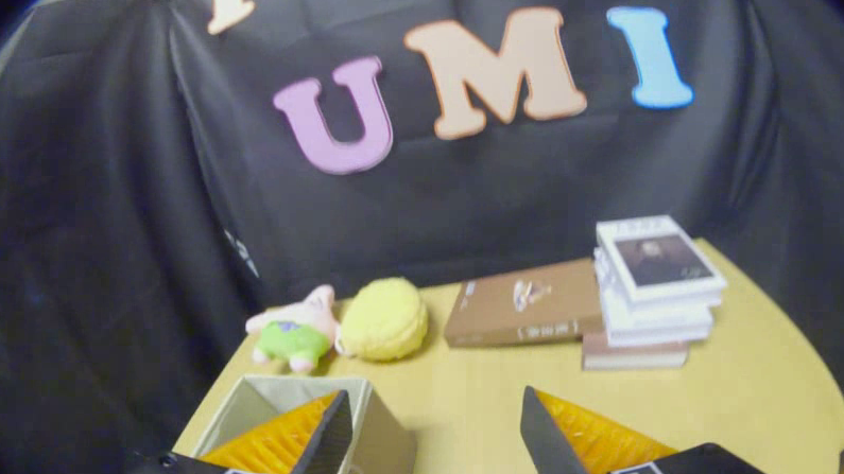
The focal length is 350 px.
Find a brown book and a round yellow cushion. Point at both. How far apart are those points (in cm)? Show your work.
Brown book: at (538, 303), depth ~ 57.8 cm
Round yellow cushion: at (382, 333), depth ~ 57.4 cm
Gap in the image plane ~ 27.2 cm
Depth gap = 57.8 - 57.4 = 0.4 cm
Distance = sqrt(gap in the image plane**2 + depth gap**2) = sqrt(27.2**2 + 0.4**2) = 27.2 cm
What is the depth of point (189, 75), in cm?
73.9
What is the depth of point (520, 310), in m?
0.582
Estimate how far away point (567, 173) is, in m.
0.800
